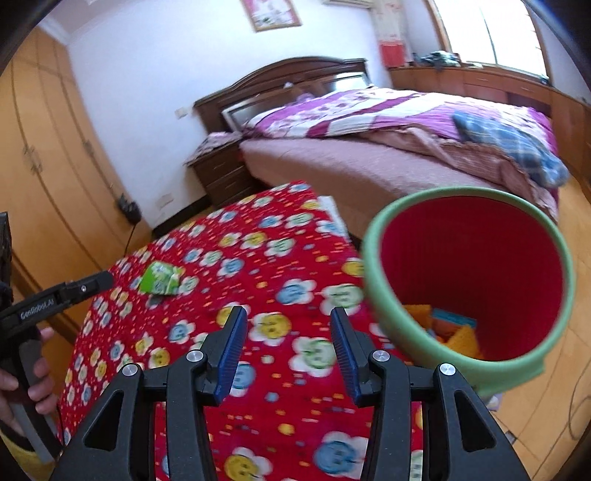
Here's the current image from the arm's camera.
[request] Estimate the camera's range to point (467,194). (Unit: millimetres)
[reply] 229 mm
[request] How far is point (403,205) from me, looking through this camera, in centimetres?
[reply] 24.8 cm
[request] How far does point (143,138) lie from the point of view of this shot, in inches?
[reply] 59.8 in
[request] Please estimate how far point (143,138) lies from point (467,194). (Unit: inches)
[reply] 86.9 in
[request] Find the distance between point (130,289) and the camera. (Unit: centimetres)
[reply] 36.5 cm
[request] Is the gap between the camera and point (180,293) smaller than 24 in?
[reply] Yep
